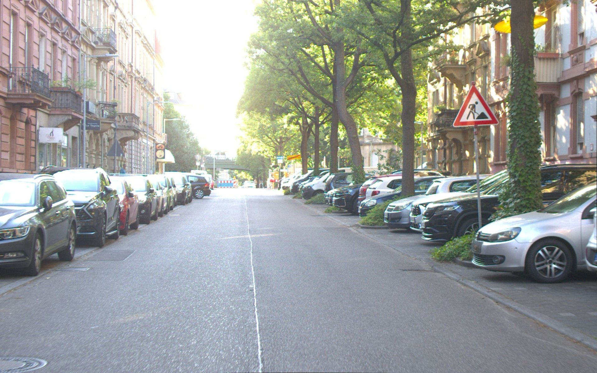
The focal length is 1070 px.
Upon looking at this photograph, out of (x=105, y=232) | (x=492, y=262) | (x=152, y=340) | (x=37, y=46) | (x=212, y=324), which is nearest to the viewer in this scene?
(x=152, y=340)

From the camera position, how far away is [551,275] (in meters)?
14.6

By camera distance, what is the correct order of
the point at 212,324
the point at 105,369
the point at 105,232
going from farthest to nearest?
the point at 105,232
the point at 212,324
the point at 105,369

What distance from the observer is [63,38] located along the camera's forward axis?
46574mm

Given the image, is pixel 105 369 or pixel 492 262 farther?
pixel 492 262

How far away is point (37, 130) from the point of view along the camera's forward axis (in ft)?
138

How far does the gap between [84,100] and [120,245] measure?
25.6m

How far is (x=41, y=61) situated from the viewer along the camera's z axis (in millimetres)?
42041

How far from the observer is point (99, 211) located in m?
21.3

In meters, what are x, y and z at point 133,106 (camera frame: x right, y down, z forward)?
(-10.99, -5.11, 71.82)

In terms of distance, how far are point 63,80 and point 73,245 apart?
30.9 m

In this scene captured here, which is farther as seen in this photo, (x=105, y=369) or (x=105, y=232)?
(x=105, y=232)

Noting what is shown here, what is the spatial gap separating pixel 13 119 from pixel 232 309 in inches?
1074

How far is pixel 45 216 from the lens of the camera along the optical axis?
50.9 feet

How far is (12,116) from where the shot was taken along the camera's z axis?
3696 cm

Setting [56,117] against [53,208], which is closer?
[53,208]

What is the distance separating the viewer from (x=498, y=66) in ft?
166

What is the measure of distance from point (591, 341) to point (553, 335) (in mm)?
668

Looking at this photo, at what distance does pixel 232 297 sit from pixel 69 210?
17.3ft

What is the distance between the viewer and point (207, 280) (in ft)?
48.2

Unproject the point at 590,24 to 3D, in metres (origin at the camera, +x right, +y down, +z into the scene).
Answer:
(10.35, -5.54, 37.54)

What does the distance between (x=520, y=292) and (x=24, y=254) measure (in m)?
6.84

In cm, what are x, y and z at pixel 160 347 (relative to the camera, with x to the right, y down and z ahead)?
(-115, 138, 898)
